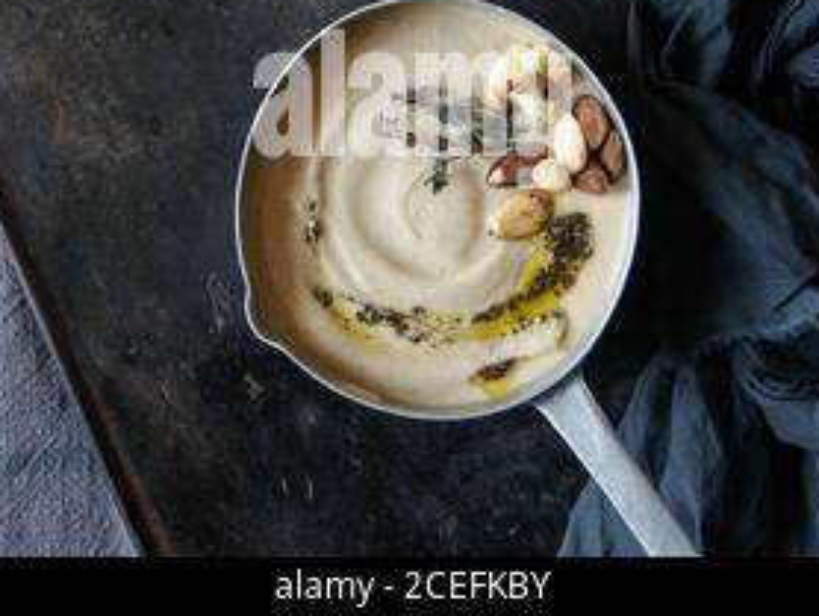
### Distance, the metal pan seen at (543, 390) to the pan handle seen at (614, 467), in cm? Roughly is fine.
around 3 centimeters

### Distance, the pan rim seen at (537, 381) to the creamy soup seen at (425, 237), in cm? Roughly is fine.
around 6 centimeters

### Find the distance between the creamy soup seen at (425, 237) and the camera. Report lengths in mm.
around 803 millimeters

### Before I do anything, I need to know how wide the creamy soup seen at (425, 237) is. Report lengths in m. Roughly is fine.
around 0.13 meters

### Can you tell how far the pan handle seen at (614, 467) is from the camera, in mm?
around 786 millimeters

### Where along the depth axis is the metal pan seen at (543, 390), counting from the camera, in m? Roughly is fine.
around 0.79 meters

